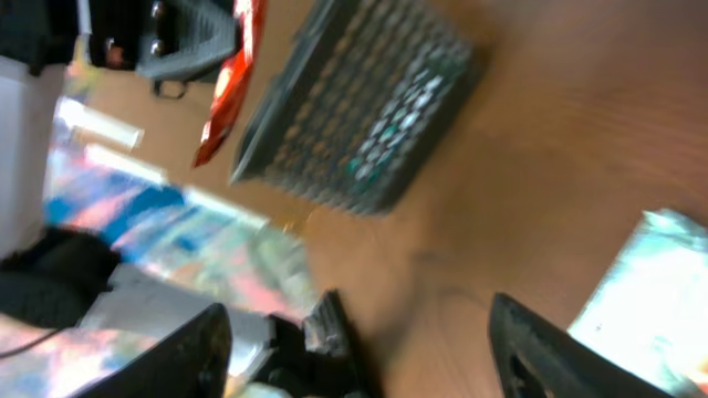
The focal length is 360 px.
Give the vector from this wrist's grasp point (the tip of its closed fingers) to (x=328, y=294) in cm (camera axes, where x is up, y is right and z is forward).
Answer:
(-15.4, -4.3, 60.2)

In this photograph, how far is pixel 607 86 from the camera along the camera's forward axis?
0.386 metres

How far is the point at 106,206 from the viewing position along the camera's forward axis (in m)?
0.908

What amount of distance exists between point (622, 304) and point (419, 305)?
0.849 ft

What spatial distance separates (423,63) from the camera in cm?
55.8

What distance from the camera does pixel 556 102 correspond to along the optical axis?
436 millimetres

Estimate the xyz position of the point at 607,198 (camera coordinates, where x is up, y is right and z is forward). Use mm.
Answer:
(-1, 242, 334)

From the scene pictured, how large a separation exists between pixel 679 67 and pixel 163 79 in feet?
1.436

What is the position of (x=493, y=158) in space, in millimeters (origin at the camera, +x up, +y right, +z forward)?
(53, 197, 492)

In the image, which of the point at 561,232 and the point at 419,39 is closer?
the point at 561,232

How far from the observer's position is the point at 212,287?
1.067 m

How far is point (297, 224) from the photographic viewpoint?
3.450ft

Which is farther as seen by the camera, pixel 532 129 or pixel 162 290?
pixel 532 129

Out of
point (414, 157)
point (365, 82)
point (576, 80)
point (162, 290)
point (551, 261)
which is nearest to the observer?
point (551, 261)

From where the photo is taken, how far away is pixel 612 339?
0.263 meters

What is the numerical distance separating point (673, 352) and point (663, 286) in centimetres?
4.2

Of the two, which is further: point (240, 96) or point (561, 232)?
point (561, 232)

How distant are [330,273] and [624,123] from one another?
1.889ft

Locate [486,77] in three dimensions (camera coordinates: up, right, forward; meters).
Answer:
(0.197, 0.223, 0.588)

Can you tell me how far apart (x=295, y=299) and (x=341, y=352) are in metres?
0.625

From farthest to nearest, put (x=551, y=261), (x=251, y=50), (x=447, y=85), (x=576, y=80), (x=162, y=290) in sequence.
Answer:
1. (x=447, y=85)
2. (x=576, y=80)
3. (x=162, y=290)
4. (x=551, y=261)
5. (x=251, y=50)

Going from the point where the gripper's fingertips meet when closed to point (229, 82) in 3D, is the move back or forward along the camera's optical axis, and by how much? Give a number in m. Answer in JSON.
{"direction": "forward", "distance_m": 0.095}

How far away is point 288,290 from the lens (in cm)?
113.4

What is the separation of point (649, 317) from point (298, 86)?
0.448 metres

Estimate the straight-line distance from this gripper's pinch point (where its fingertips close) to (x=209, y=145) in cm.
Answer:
15.1

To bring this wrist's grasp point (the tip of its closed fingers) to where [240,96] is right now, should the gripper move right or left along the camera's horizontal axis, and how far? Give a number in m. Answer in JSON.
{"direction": "left", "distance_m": 0.059}

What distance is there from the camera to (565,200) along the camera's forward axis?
371mm
